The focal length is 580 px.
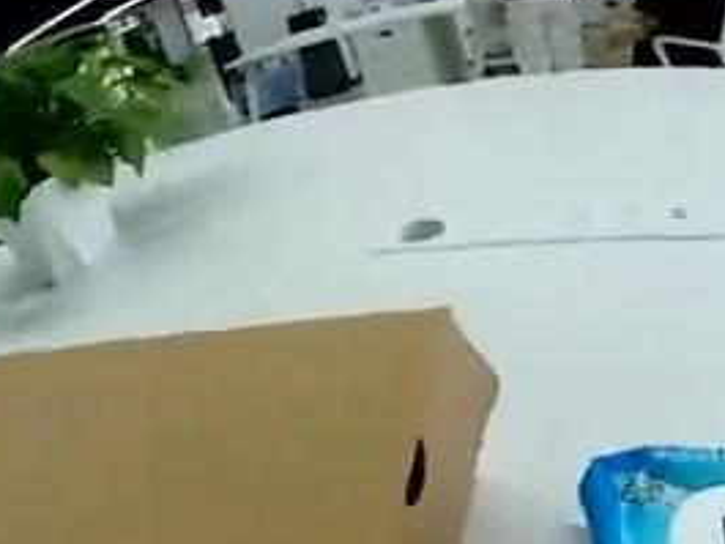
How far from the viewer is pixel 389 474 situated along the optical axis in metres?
0.139

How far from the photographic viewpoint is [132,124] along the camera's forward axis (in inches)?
24.12

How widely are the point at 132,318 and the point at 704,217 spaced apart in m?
0.492

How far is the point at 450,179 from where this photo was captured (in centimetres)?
57.8

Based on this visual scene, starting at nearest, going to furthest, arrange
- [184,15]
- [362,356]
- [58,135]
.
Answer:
[362,356]
[58,135]
[184,15]

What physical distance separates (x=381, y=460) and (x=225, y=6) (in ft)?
19.210

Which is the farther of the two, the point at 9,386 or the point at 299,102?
the point at 299,102

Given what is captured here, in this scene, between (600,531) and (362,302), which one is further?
(362,302)

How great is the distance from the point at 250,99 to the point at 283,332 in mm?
4021

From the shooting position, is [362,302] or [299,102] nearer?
[362,302]

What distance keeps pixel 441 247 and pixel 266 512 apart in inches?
13.17

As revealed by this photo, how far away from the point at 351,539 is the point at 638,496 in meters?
0.113

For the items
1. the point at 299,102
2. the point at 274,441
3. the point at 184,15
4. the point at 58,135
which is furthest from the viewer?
the point at 184,15

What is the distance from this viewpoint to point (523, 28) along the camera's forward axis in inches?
99.51

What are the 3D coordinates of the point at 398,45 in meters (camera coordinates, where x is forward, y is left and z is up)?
(2.973, -0.214, 1.237)

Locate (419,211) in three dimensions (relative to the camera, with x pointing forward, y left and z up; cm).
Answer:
(52.3, -5.2, 5.5)

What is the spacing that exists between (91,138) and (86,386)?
1.562ft

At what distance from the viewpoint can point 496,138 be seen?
662 millimetres

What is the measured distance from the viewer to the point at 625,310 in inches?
12.84

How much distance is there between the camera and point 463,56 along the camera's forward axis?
3.156 meters

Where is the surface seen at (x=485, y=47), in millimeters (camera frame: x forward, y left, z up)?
(2909, -672, 1218)

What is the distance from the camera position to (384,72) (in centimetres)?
308.6

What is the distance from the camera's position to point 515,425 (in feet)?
0.883
